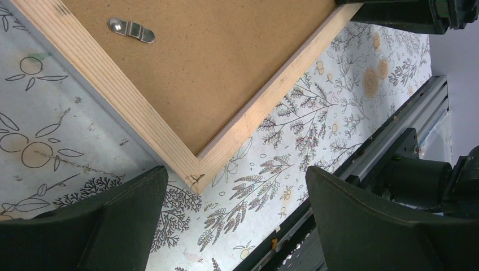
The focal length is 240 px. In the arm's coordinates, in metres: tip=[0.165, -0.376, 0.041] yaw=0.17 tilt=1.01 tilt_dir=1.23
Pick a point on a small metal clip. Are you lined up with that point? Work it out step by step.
Small metal clip: pixel (123, 27)
Where the gripper would land if lowered straight down: (220, 164)
Gap right in the image ≈ -0.057 m
Gap up in the image ≈ 0.079 m
Image right, in the arm's axes = (cos(yaw), sin(yaw)) = (cos(0.17), sin(0.17)) = (0.986, 0.169)
Image up, in the arm's axes = (-sin(yaw), cos(yaw)) = (-0.169, 0.986)
Move = gap right · image right + gap up · image up = -0.057 · (0.986, 0.169) + 0.079 · (-0.169, 0.986) = (-0.070, 0.068) m
New position = tip + move = (0.165, -0.376) + (-0.070, 0.068) = (0.095, -0.308) m
Length of the move = √((-0.070)² + 0.068²) = 0.098 m
Lined up (within 0.02 m)? 0.098 ≥ 0.02, so no
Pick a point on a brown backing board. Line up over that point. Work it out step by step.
Brown backing board: pixel (226, 42)
Where the gripper would land if lowered straight down: (220, 164)
Gap right in the image ≈ 0.010 m
Gap up in the image ≈ 0.086 m
Image right, in the arm's axes = (cos(yaw), sin(yaw)) = (cos(0.17), sin(0.17)) = (0.986, 0.169)
Image up, in the arm's axes = (-sin(yaw), cos(yaw)) = (-0.169, 0.986)
Move = gap right · image right + gap up · image up = 0.010 · (0.986, 0.169) + 0.086 · (-0.169, 0.986) = (-0.005, 0.086) m
New position = tip + move = (0.165, -0.376) + (-0.005, 0.086) = (0.160, -0.290) m
Length of the move = √((-0.005)² + 0.086²) = 0.086 m
Lined up before the move (within 0.02 m)? 0.086 ≥ 0.02, so no
